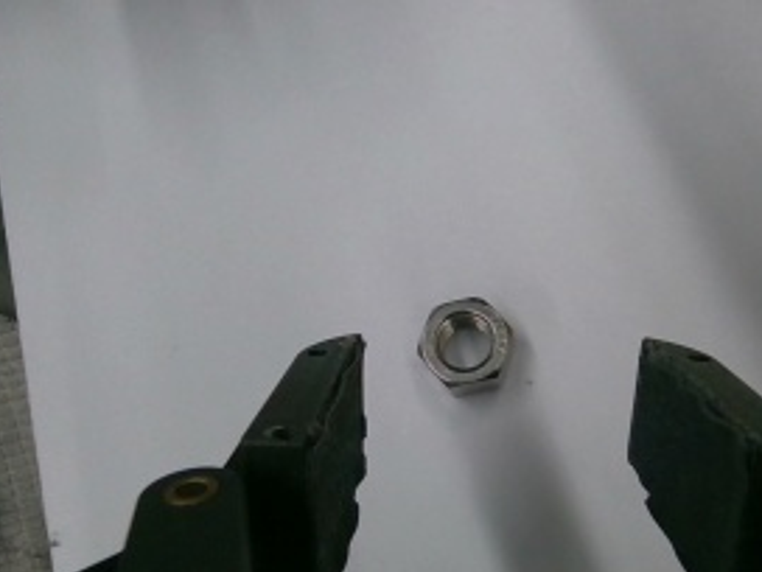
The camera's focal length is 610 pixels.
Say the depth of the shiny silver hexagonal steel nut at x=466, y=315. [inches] That's 5.9 inches.
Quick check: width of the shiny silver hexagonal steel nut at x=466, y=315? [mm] About 23 millimeters, judging by the image.
